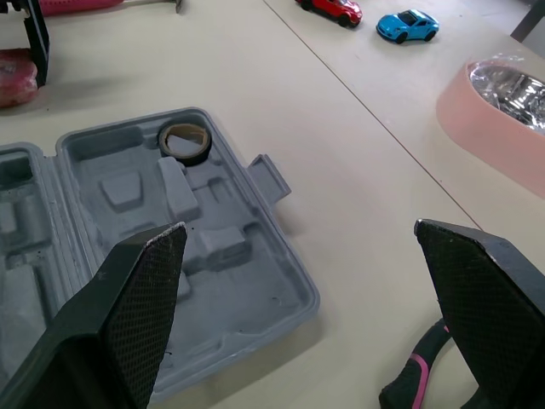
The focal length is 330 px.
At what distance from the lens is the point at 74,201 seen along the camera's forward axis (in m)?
0.23

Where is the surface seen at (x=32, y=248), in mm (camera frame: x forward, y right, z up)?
(210, -153, -28)

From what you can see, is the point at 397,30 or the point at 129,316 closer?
the point at 129,316

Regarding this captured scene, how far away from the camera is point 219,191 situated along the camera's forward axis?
0.861ft

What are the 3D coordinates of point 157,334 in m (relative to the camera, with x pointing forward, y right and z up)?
(0.076, -0.027, -0.030)

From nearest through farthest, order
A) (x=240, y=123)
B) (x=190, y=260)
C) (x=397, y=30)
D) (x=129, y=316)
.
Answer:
(x=129, y=316) → (x=190, y=260) → (x=240, y=123) → (x=397, y=30)

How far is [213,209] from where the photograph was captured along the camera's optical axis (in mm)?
252

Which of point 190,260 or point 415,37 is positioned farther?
point 415,37

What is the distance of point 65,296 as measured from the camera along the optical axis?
0.628 feet

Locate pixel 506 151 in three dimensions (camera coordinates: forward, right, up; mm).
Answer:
(344, 239, 55)

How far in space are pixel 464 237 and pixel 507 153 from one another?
0.34m

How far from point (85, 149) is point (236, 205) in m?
0.13

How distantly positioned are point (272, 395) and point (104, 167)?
20.1cm

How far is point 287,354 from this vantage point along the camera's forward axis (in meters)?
0.21

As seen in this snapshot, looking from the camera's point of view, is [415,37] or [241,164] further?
[415,37]

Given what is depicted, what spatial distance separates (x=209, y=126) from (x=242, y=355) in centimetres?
18.7

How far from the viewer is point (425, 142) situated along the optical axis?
359 millimetres

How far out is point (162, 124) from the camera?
281mm

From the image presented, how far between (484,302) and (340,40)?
17.79 inches

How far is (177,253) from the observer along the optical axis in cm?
9.4

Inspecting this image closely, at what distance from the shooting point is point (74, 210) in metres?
0.22

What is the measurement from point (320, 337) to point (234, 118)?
8.28 inches

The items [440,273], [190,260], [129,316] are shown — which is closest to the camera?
[129,316]
